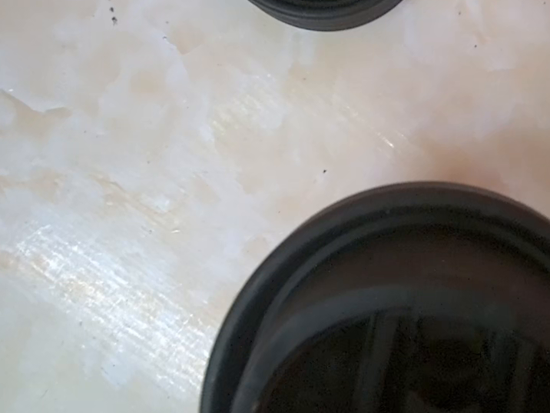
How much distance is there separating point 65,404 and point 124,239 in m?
0.07

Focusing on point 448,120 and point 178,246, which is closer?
point 448,120

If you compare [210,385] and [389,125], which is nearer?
[210,385]

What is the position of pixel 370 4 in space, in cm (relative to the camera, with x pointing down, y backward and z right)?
(-6.6, -17.7, 3.4)

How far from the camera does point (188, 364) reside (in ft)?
0.76

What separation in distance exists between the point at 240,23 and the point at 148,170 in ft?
0.21

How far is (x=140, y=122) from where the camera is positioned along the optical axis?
0.734 feet

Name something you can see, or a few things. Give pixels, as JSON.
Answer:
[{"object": "black lid", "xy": [429, 402]}]

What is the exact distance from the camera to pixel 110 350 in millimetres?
239

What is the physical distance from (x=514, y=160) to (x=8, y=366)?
0.712 feet

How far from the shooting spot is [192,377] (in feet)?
0.76

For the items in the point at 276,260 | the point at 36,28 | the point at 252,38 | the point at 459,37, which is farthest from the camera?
the point at 36,28

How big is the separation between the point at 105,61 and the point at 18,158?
50 millimetres

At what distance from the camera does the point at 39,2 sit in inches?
8.98

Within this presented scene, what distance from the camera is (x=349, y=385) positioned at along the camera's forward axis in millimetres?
85

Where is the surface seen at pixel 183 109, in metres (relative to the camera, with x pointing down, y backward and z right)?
(-0.036, -0.219, -0.033)

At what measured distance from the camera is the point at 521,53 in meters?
0.18

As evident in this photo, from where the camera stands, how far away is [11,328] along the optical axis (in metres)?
0.25
